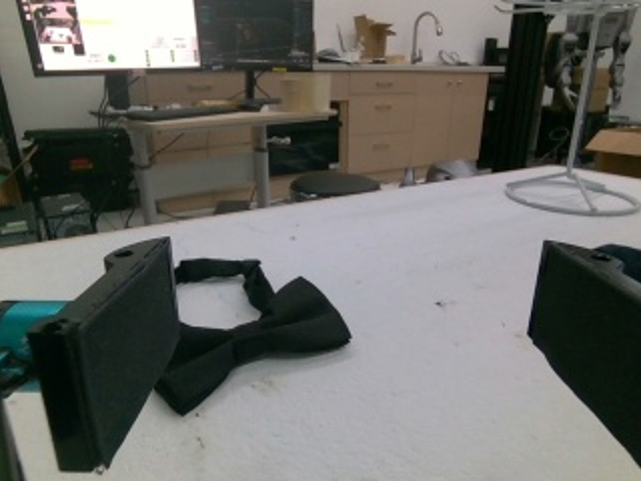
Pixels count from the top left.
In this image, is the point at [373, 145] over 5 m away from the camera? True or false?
false
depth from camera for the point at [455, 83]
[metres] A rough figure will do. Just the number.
3.3
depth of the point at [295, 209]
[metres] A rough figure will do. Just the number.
0.5
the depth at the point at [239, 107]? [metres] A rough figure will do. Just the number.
1.7
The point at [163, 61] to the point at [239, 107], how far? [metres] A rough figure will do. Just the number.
0.3
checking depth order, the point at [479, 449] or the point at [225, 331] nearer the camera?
point at [479, 449]
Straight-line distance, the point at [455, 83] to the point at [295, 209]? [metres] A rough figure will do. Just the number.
3.2
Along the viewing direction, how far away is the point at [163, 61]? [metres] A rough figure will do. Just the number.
1.6
